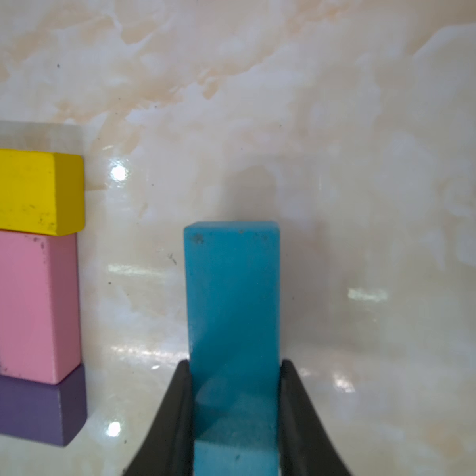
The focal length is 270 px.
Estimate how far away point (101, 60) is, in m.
0.107
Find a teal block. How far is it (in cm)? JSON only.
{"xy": [231, 250], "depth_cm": 8.1}
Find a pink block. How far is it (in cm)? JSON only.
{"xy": [35, 280], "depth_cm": 10.6}
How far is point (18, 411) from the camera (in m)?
0.117
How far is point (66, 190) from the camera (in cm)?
10.6
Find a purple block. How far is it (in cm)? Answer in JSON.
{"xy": [14, 407], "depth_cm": 11.7}
